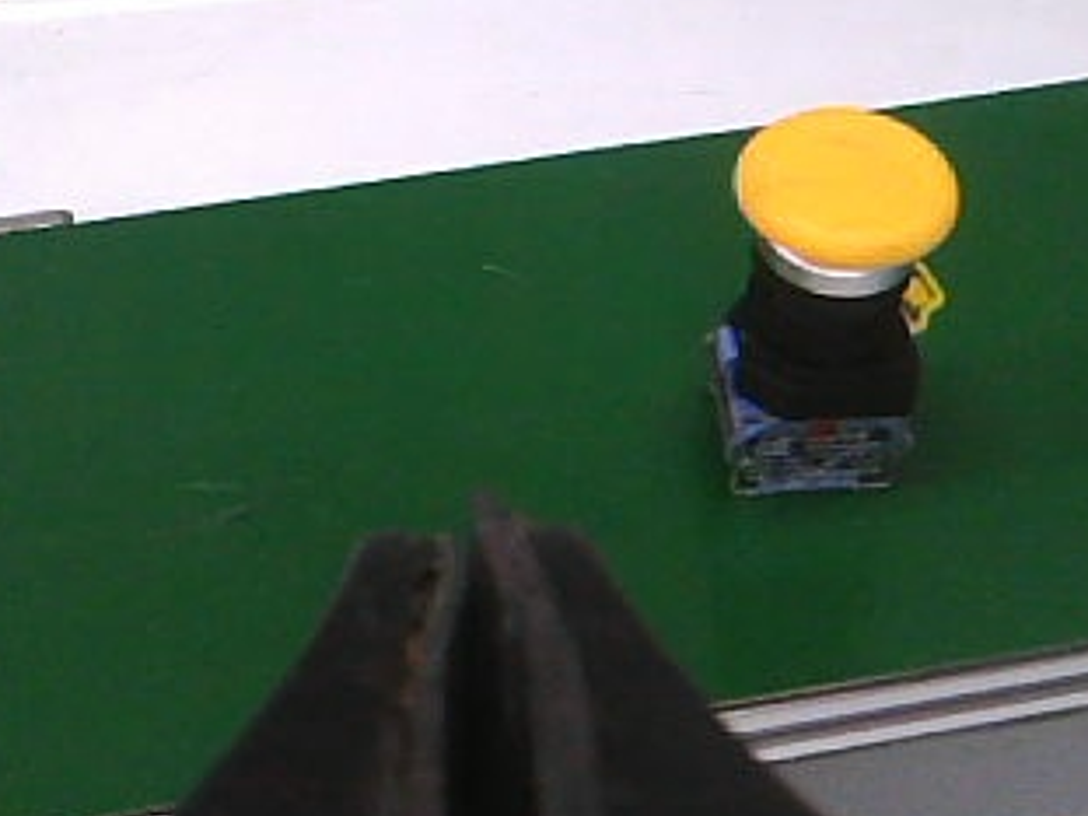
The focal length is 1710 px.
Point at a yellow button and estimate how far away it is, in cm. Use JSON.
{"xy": [841, 187], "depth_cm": 29.8}
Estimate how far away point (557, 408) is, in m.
0.359
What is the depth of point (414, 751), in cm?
8.6
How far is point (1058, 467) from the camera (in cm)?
34.5
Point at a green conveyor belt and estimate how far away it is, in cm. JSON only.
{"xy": [40, 488], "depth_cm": 34.8}
